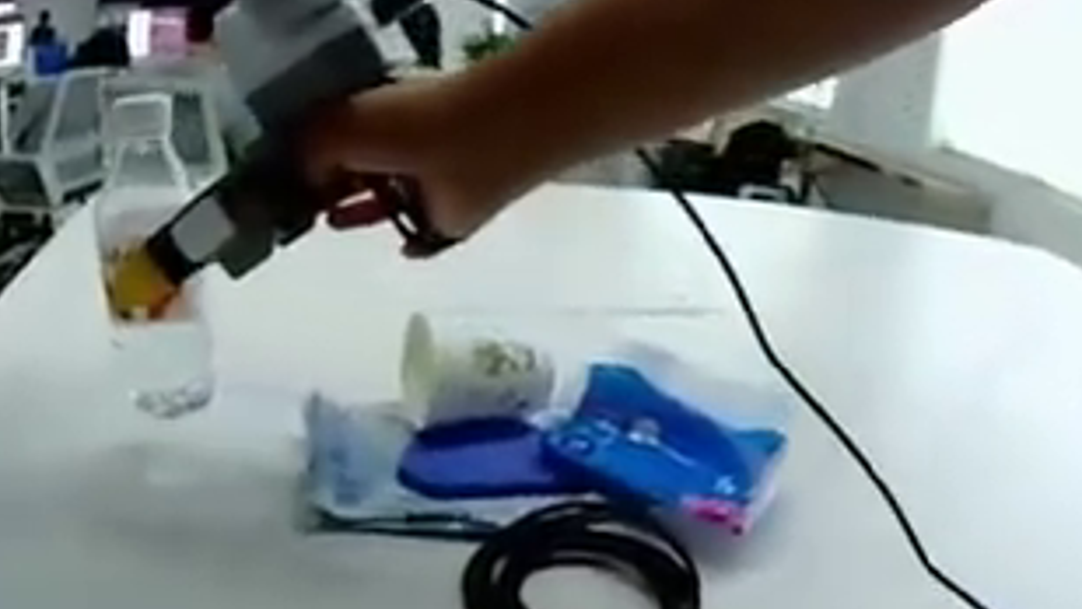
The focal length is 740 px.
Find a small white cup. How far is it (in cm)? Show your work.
Position in the image: (463, 369)
Edges: (477, 330), (477, 418)
Size in the image = 418 - 330 = 88 px
True size ≈ 5.2 cm
Distance from the camera = focal length * true size / size in the image = 740 * 5.2 / 88 = 43.7 cm
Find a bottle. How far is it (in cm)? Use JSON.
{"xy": [162, 341], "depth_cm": 37.8}
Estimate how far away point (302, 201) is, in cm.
31.6
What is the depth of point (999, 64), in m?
2.063
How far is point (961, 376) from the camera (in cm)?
64.8
